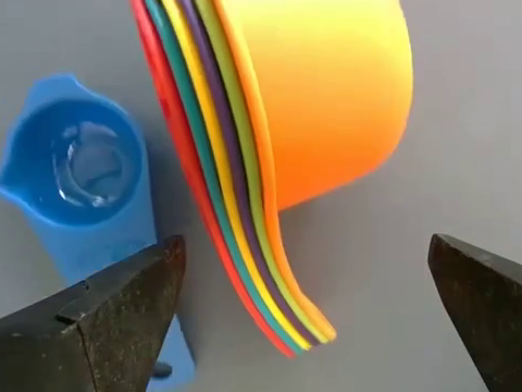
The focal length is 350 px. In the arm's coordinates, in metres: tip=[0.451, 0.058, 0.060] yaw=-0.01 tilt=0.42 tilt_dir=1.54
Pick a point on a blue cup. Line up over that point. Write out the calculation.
Blue cup: pixel (73, 175)
Where the gripper would land: (305, 245)
Offset right in the image ≈ -0.090 m
Offset up in the image ≈ 0.027 m
Image right, in the arm's axes = (cos(yaw), sin(yaw)) = (cos(-0.01), sin(-0.01)) = (1.000, -0.010)
Image up, in the arm's axes = (-sin(yaw), cos(yaw)) = (0.010, 1.000)
Move = offset right * image right + offset up * image up = -0.090 * (1.000, -0.010) + 0.027 * (0.010, 1.000) = (-0.090, 0.028) m
Goal = tip + move = (0.451, 0.058) + (-0.090, 0.028) = (0.361, 0.086) m
Length of the move = sqrt((-0.090)^2 + 0.028^2) = 0.094 m
Already lined up (within 0.02 m)? 0.094 >= 0.02, so no
